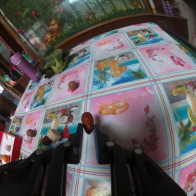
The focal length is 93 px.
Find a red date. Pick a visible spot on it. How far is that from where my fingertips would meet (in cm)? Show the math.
Where the fingertips would meet: at (89, 127), depth ≈ 12.9 cm
Red date: at (87, 123), depth ≈ 11.6 cm
Forward = object depth - fingertip depth = 11.6 - 12.9 = -1.3 cm
Right of the fingertips ≈ -0.2 cm
Down from the fingertips ≈ -1.0 cm
Straight-line distance = √(forward² + right² + down²) = √((-1.3)² + (-0.2)² + (-1.0)²) = 1.7 cm
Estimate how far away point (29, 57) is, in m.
1.12
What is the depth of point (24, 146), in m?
0.22
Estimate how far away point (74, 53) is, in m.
0.39
